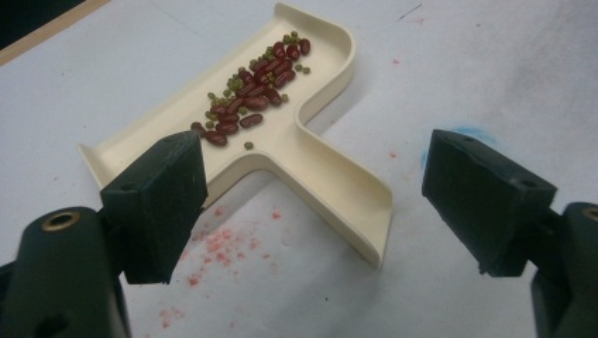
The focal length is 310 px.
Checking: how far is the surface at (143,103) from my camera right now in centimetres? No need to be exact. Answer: 23 cm
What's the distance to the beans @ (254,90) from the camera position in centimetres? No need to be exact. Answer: 20 cm
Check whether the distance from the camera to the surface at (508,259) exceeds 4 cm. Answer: Yep
